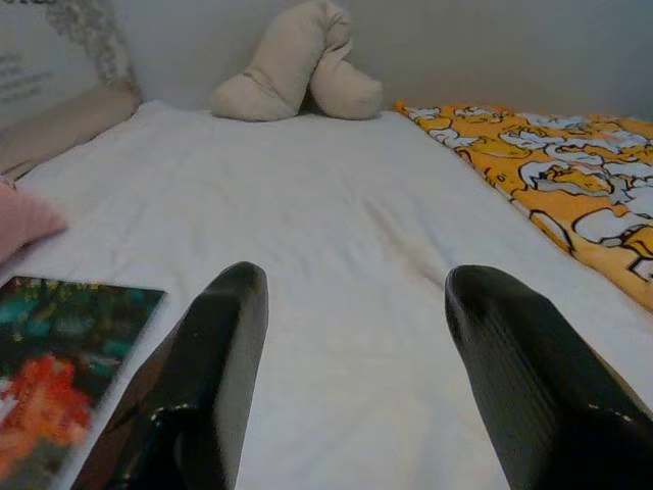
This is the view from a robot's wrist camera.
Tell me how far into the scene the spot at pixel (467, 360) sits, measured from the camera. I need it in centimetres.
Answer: 9 centimetres.
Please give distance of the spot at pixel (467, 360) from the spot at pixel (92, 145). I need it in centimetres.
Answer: 96 centimetres.
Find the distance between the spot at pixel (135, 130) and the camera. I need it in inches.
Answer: 39 inches.
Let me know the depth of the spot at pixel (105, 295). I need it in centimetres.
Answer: 40 centimetres.
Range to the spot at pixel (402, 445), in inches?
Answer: 11 inches.
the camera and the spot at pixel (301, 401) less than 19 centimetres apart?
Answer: Nope.
